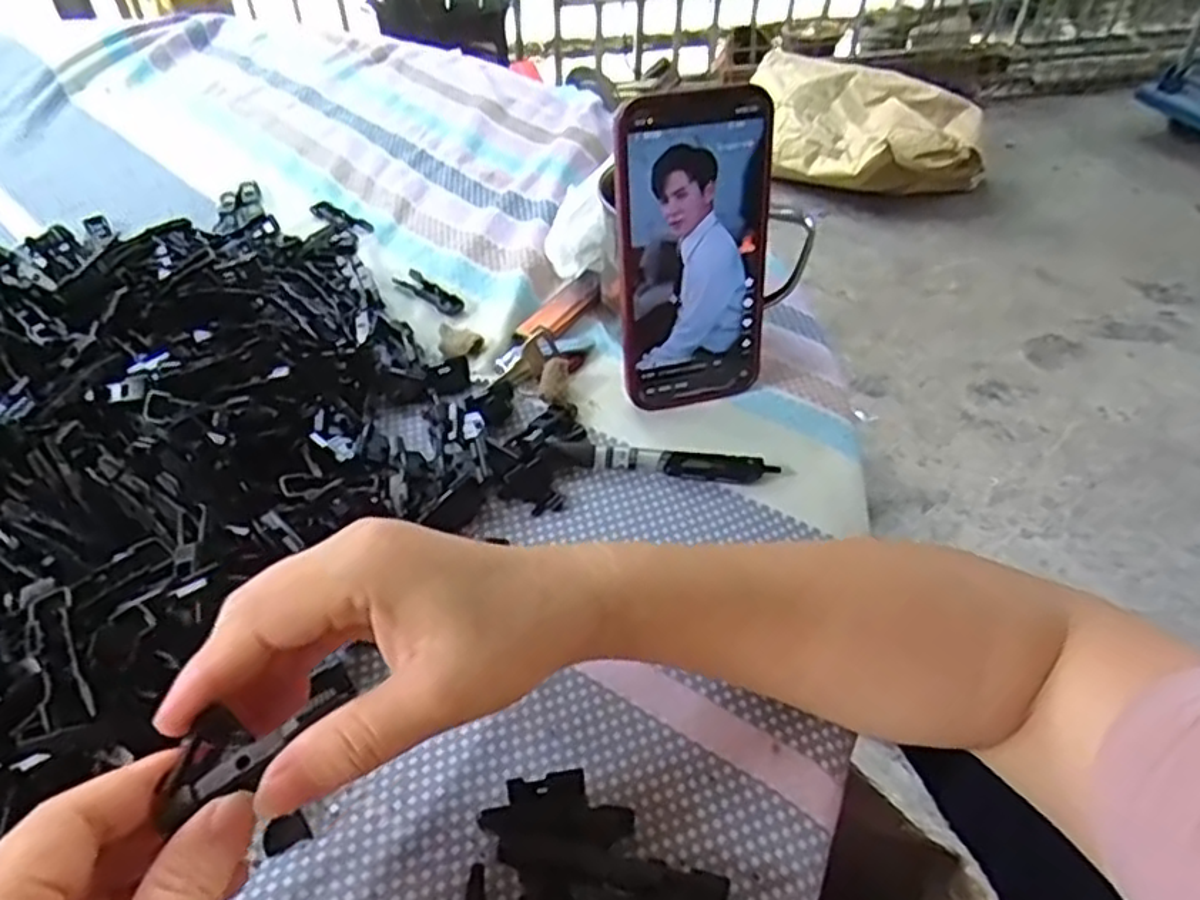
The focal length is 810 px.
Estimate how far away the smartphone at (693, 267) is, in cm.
40.5
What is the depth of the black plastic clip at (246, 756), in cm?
23.1
